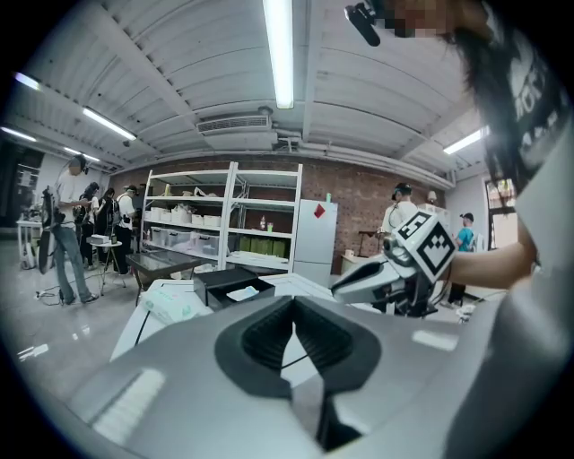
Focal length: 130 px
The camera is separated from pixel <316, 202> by 6.1 ft.
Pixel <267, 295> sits 1.6 ft from the camera.
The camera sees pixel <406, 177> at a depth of 8.0 ft.
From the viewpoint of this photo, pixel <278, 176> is 6.3 ft away.
